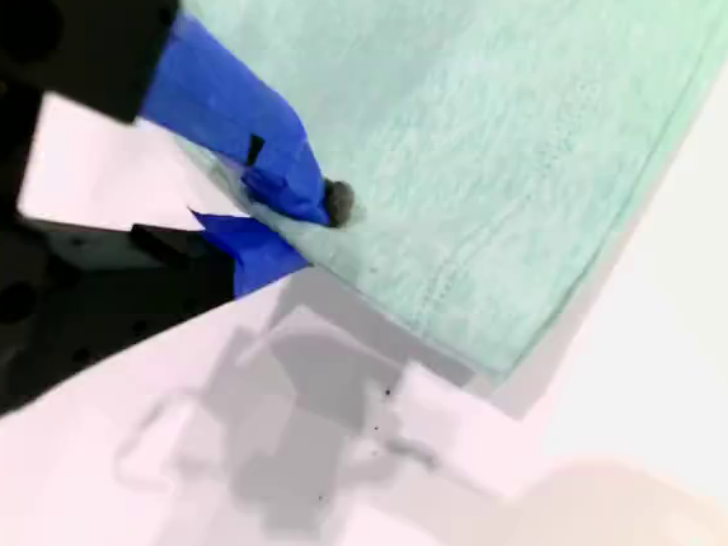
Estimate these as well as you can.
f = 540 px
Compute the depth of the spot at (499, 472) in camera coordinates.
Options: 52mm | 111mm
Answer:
111mm
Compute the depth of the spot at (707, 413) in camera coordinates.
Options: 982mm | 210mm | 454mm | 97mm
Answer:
97mm
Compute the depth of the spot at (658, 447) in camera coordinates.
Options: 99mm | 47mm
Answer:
99mm
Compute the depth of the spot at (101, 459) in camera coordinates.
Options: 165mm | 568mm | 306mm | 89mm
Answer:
165mm
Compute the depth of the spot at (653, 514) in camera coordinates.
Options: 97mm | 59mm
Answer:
97mm
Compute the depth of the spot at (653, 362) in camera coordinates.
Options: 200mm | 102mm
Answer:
102mm
